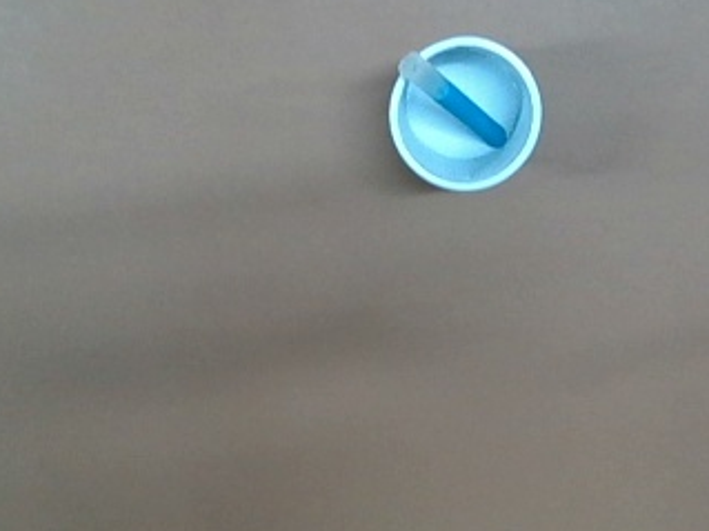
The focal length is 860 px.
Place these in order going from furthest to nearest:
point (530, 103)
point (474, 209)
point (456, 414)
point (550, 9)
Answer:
point (456, 414)
point (474, 209)
point (550, 9)
point (530, 103)

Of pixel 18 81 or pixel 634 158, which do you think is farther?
pixel 18 81

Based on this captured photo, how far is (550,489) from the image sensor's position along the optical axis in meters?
0.668

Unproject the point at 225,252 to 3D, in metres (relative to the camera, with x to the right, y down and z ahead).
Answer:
(-0.095, -0.010, 0.650)

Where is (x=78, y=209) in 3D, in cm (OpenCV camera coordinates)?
(-20.4, -4.1, 65.6)

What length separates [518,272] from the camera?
2.051 ft

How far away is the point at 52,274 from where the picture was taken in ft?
2.210

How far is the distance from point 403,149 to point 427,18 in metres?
0.122

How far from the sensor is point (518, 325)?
63.6 cm

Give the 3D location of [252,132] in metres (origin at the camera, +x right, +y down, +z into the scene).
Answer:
(-0.072, -0.095, 0.623)

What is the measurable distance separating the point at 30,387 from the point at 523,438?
0.393m

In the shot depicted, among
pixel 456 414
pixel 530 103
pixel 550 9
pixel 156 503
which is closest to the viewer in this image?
pixel 530 103

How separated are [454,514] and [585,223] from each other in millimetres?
257

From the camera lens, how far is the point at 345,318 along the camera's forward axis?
0.653 m

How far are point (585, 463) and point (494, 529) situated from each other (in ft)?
0.306

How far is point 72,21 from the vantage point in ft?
2.031

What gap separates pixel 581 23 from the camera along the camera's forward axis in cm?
57.3

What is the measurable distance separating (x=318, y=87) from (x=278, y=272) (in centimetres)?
13.9

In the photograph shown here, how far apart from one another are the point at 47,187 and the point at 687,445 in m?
0.522

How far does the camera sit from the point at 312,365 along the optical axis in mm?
666

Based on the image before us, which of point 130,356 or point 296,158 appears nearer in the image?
point 296,158

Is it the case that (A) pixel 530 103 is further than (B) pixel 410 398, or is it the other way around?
(B) pixel 410 398

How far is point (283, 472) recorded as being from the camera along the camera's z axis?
0.694 meters
